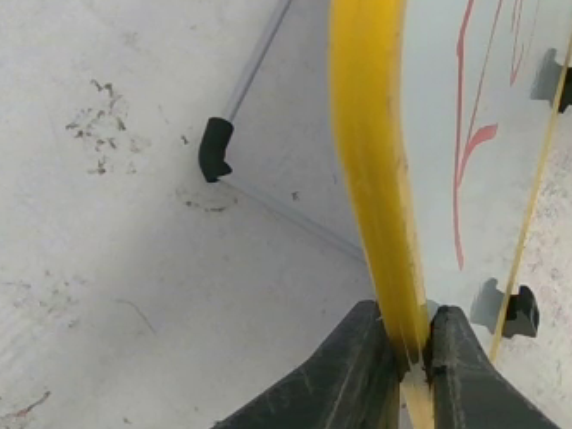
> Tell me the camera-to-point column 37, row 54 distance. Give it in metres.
0.301
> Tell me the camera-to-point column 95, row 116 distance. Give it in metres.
0.303
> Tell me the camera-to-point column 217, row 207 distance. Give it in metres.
0.312
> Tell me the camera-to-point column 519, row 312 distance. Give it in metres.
0.340
